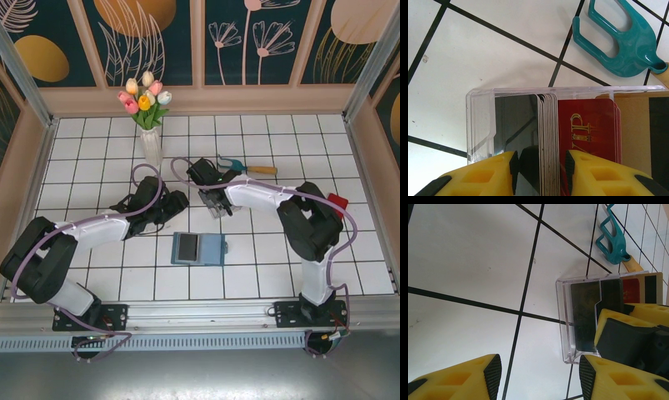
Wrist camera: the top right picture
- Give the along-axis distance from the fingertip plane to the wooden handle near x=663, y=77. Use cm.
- 9.2 cm
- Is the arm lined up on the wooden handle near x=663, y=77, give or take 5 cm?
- no
